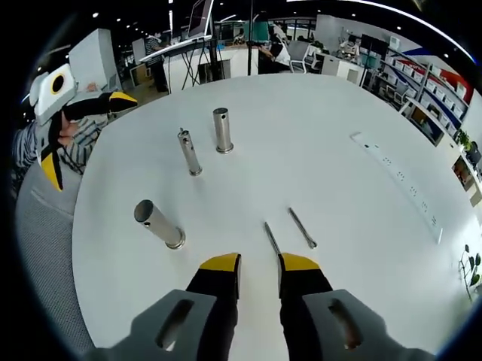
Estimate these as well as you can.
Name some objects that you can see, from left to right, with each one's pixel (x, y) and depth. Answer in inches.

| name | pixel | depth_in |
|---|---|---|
| office chair | [310, 59] | 94.0 |
| white cabinet | [332, 65] | 83.9 |

